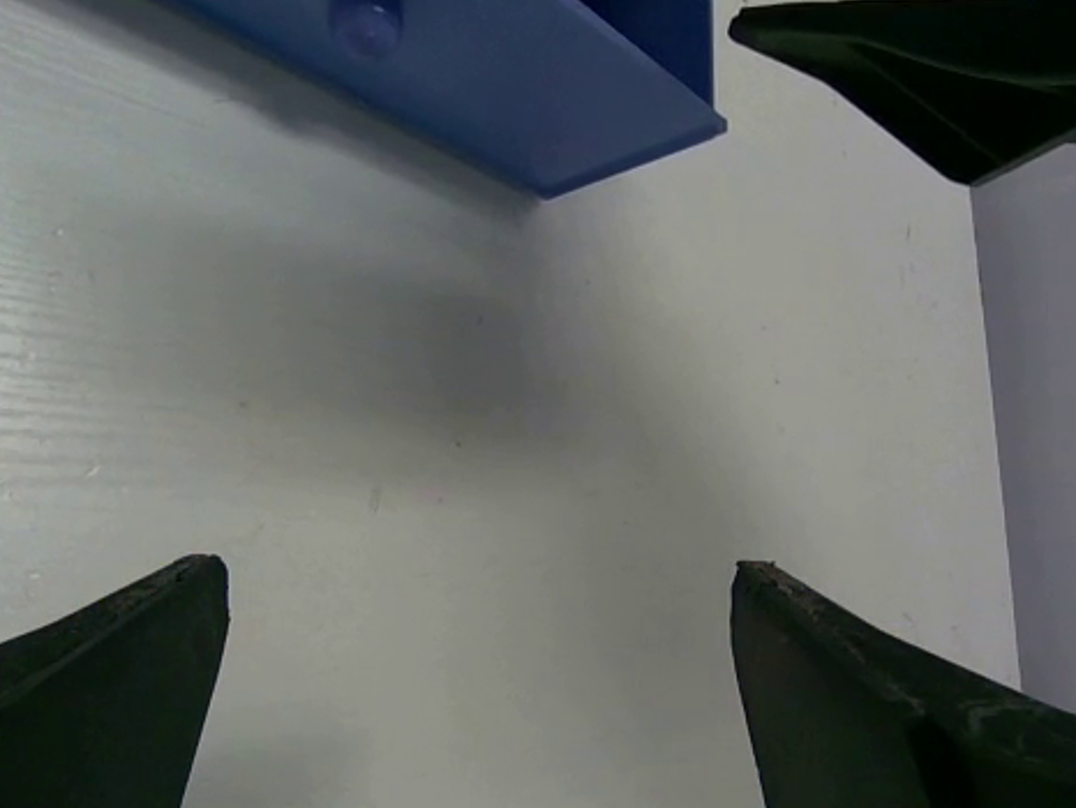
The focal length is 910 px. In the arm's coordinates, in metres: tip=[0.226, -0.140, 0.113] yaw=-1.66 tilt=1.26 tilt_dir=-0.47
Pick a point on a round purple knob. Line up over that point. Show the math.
Round purple knob: at (363, 5)
Where the gripper would land: (164, 602)
Gap right in the picture ≈ 0.015 m
Gap up in the picture ≈ 0.147 m
Picture right, in the arm's axes = (cos(yaw), sin(yaw)) = (cos(-1.66), sin(-1.66)) = (-0.089, -0.996)
Picture up, in the arm's axes = (-sin(yaw), cos(yaw)) = (0.996, -0.089)
Move = gap right × picture right + gap up × picture up = 0.015 × (-0.089, -0.996) + 0.147 × (0.996, -0.089) = (0.145, -0.028) m
New position = tip + move = (0.226, -0.140) + (0.145, -0.028) = (0.371, -0.168) m
Length of the move = √(0.145² + (-0.028)²) = 0.148 m
Already lined up (within 0.02 m)? 0.148 ≥ 0.02, so no
